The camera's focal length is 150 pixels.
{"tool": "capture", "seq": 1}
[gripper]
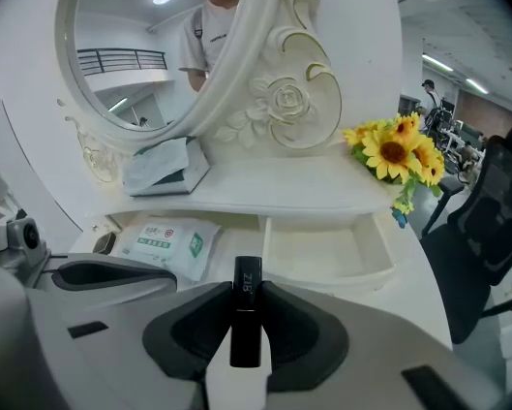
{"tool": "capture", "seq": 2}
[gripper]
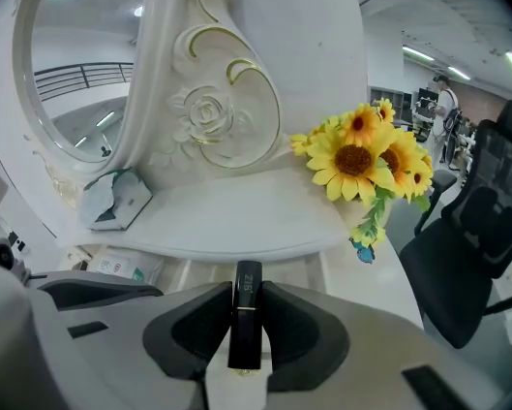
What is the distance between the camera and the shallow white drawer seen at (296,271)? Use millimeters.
~168 millimeters
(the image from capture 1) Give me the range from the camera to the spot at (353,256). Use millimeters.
~180 millimeters
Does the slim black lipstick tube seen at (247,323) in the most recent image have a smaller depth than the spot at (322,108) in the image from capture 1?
yes
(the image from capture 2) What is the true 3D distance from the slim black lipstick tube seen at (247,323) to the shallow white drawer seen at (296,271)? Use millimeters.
~99 millimeters
